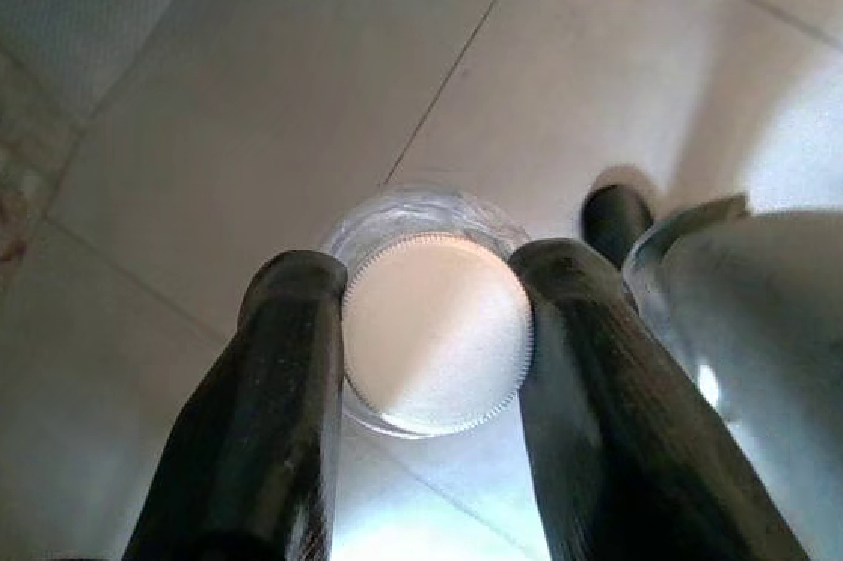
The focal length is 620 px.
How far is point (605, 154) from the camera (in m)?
0.595
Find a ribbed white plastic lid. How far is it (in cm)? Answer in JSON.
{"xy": [438, 326], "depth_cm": 8.7}
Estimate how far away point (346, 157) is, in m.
0.655
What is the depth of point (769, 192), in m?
0.573
